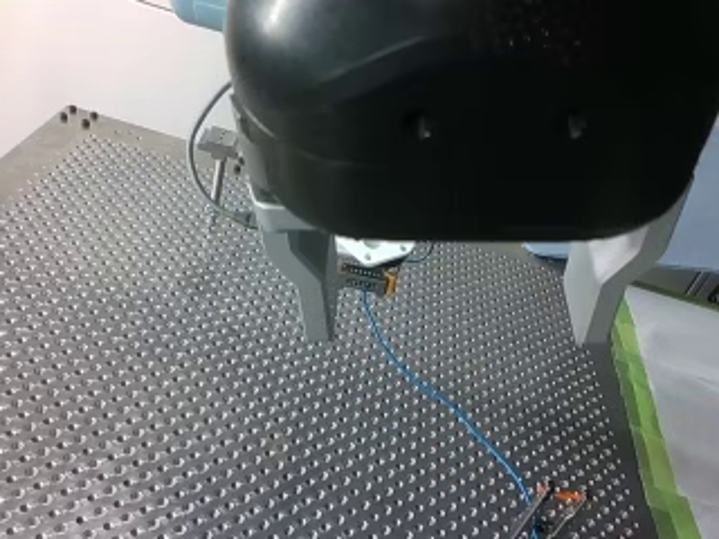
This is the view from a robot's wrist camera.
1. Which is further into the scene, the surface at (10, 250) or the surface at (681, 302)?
the surface at (681, 302)
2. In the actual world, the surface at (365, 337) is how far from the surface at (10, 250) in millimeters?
379 mm
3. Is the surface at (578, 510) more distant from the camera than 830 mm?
no
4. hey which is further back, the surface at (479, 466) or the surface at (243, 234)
the surface at (243, 234)
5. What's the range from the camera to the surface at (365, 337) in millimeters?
768 mm
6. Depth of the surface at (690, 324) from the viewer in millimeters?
1000 mm
